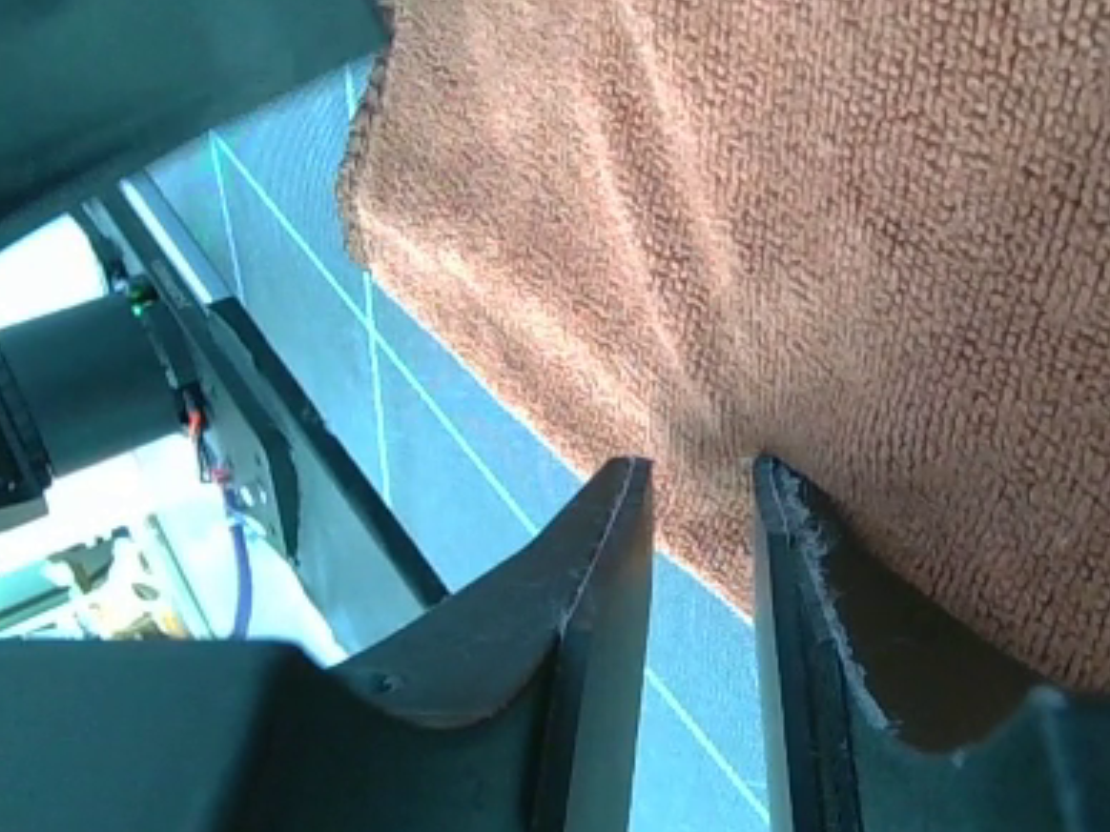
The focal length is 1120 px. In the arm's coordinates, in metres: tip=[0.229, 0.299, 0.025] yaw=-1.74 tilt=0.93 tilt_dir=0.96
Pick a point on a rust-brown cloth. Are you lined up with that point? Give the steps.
Rust-brown cloth: at (1048, 104)
Where the gripper would land if lowered vertically: (719, 478)
Gap right in the picture ≈ 0.041 m
Gap up in the picture ≈ 0.061 m
Picture right, in the arm's axes = (cos(yaw), sin(yaw)) = (cos(-1.74), sin(-1.74)) = (-0.168, -0.986)
Picture up, in the arm's axes = (-sin(yaw), cos(yaw)) = (0.986, -0.168)
Move = gap right × picture right + gap up × picture up = 0.041 × (-0.168, -0.986) + 0.061 × (0.986, -0.168) = (0.053, -0.051) m
Goal = tip + move = (0.229, 0.299) + (0.053, -0.051) = (0.282, 0.248) m
Distance to move = √(0.053² + (-0.051)²) = 0.074 m
Lined up (within 0.02 m)? 0.074 ≥ 0.02, so no
